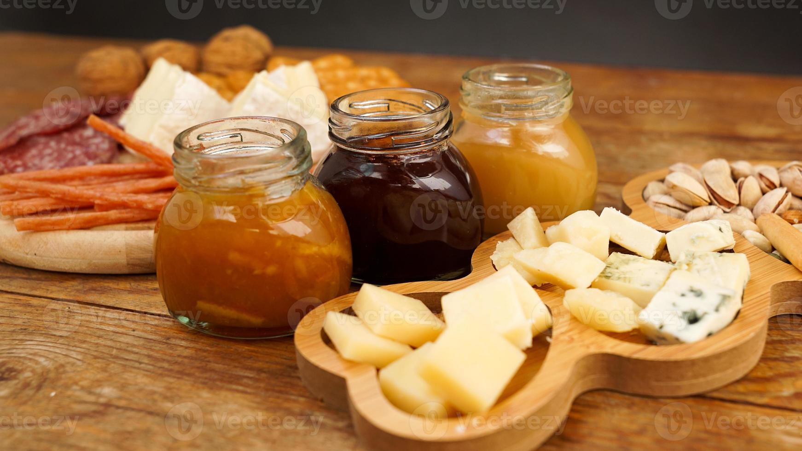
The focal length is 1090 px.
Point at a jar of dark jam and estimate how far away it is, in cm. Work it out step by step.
Position in the image: (402, 186)
Edge pixels: (371, 89), (431, 279)
Size in the image = sqrt((431 - 371)^2 + (279 - 89)^2) = 199 px
Physical size ≈ 7.2 cm
Distance = focal length * physical size / size in the image = 1090 * 7.2 / 199 = 39.4 cm
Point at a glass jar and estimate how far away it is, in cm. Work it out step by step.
Position in the image: (248, 231)
Edge pixels: (242, 117), (255, 336)
Size in the image = sqrt((255 - 242)^2 + (336 - 117)^2) = 219 px
Physical size ≈ 7.4 cm
Distance = focal length * physical size / size in the image = 1090 * 7.4 / 219 = 36.8 cm
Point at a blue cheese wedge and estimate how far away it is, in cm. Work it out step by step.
Position in the image: (688, 310)
Edge pixels: (640, 323), (739, 296)
Size in the image = sqrt((739 - 640)^2 + (323 - 296)^2) = 103 px
Physical size ≈ 3.3 cm
Distance = focal length * physical size / size in the image = 1090 * 3.3 / 103 = 34.9 cm
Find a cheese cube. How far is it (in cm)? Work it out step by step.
Position in the image: (471, 365)
Edge pixels: (420, 367), (523, 362)
Size in the image = sqrt((523 - 420)^2 + (367 - 362)^2) = 103 px
Physical size ≈ 3.1 cm
Distance = focal length * physical size / size in the image = 1090 * 3.1 / 103 = 32.8 cm
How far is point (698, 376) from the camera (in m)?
0.350
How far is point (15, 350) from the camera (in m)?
0.384
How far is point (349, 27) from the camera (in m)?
0.802
